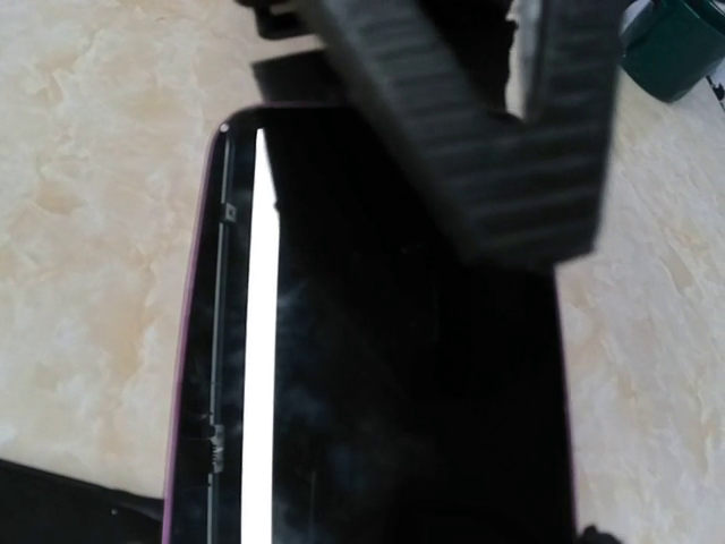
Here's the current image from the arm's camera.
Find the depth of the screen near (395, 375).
About 10.0 centimeters
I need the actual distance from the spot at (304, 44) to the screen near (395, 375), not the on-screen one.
About 28.3 centimeters
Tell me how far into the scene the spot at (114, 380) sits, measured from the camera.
About 19.7 centimeters
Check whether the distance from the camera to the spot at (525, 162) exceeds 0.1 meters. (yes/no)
No
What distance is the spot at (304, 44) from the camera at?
About 33.3 centimeters
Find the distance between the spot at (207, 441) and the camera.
About 9.6 centimeters
